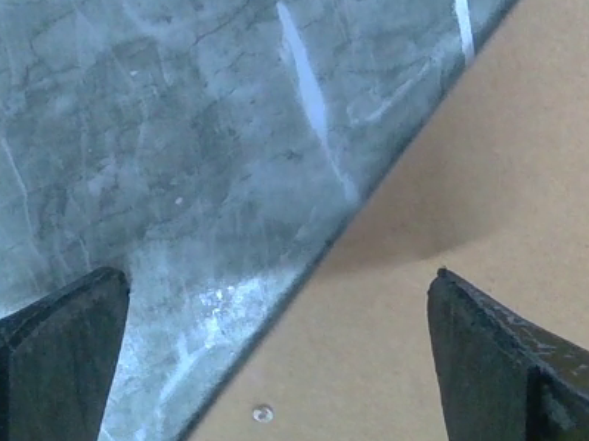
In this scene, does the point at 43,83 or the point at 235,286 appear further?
the point at 235,286

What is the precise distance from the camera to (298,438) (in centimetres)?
17.8

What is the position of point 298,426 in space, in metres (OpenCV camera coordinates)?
(0.001, 0.057, 0.176)

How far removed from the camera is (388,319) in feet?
0.553

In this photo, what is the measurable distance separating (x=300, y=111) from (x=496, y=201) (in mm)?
56

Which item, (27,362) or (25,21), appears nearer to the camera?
(27,362)

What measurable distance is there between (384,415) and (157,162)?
0.313 ft

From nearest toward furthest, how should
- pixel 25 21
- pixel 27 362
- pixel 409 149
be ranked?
pixel 27 362
pixel 25 21
pixel 409 149

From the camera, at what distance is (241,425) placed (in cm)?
17.3

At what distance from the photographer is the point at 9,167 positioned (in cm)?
13.7

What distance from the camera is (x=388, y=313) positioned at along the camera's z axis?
0.168m

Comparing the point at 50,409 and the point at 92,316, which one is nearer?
the point at 50,409

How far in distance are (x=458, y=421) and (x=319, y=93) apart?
7.4 cm

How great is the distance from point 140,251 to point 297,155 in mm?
43

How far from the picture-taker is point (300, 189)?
0.151 m

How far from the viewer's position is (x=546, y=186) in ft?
0.531

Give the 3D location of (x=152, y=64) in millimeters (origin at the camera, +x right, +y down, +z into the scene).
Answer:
(-30, -33, 134)

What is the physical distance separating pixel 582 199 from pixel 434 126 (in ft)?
0.156

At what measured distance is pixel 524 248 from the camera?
0.168m

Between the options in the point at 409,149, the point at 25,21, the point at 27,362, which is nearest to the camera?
the point at 27,362

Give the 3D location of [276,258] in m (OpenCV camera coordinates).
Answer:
(-0.004, 0.009, 0.157)

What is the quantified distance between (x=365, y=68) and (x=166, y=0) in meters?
0.046

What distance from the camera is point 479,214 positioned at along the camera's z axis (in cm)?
16.1
